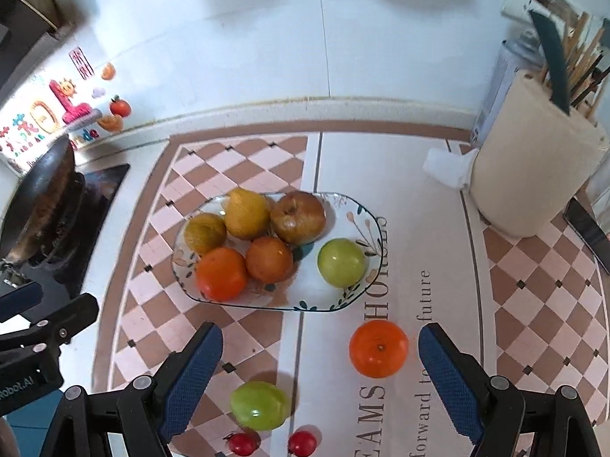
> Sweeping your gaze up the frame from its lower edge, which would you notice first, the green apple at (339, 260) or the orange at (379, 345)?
the orange
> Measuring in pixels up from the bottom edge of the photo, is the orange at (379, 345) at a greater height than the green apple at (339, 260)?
no
